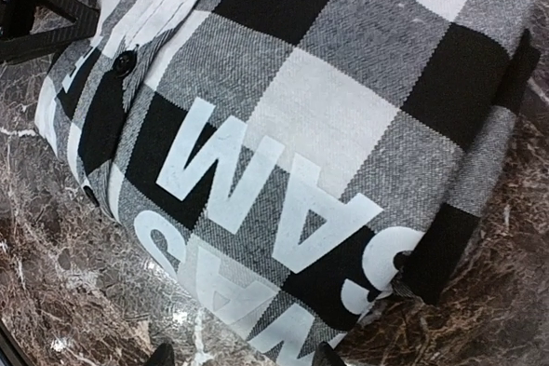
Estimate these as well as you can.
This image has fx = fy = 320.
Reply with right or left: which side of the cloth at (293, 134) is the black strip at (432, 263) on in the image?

Right

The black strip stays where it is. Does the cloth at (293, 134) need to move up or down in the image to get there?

Down

